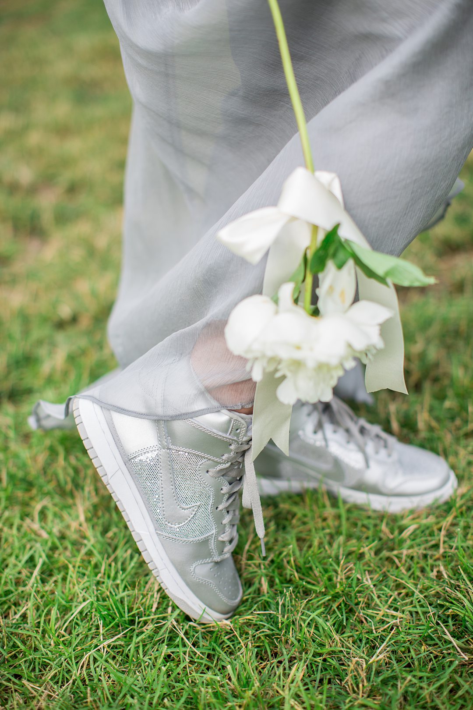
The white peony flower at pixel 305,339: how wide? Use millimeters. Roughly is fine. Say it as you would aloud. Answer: One hundred twelve millimetres
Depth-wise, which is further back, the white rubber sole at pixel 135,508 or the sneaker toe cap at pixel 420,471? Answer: The sneaker toe cap
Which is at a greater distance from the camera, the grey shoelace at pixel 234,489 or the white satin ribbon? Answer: The grey shoelace
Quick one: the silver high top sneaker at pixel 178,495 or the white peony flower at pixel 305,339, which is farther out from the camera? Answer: The silver high top sneaker
